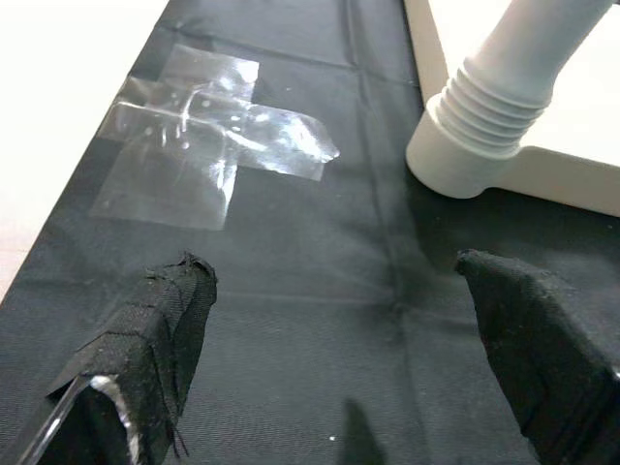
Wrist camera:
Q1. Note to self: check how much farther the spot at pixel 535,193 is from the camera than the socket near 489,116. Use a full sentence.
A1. Relative to the camera, the spot at pixel 535,193 is deeper than the socket near 489,116 by 4.8cm.

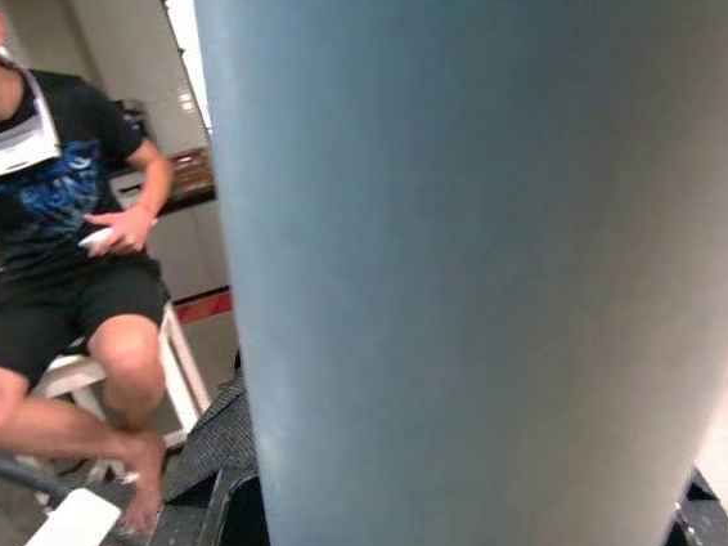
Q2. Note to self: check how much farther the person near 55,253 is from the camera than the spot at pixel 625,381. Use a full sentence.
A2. Relative to the camera, the person near 55,253 is deeper than the spot at pixel 625,381 by 108.5cm.

